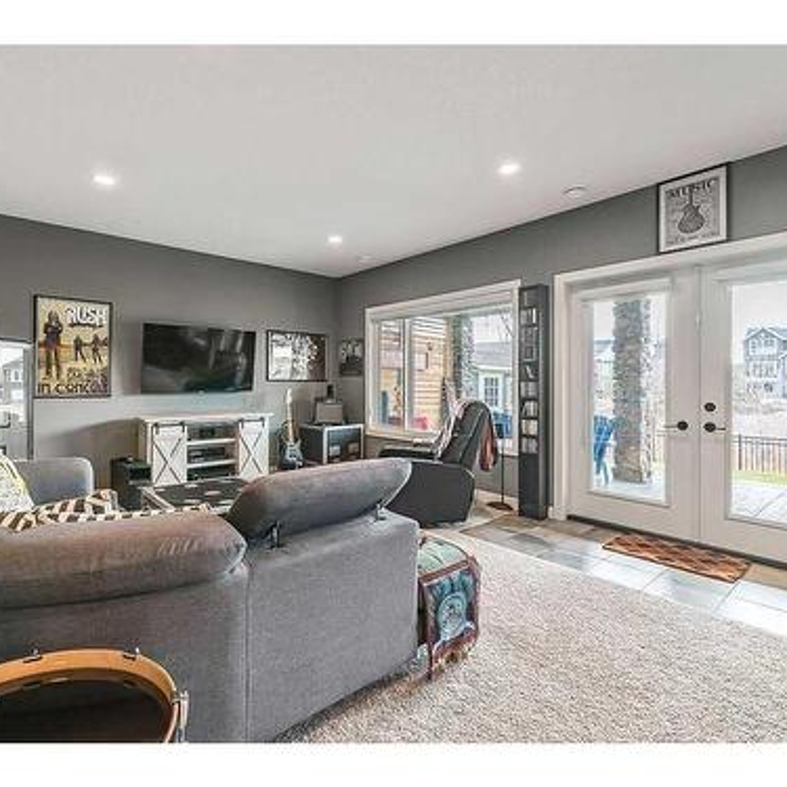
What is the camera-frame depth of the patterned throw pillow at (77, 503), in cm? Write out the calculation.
Edge pixels: (36, 507), (117, 501)
Actual size parallel to the image plane ≈ 34.1 cm
Size in the image = √((117 − 36)² + (507 − 501)²) = 81 px
Focal length ≈ 470 px
Depth = focal length × actual size ÷ size in the image = 470 × 34.1 ÷ 81 = 197.9 cm
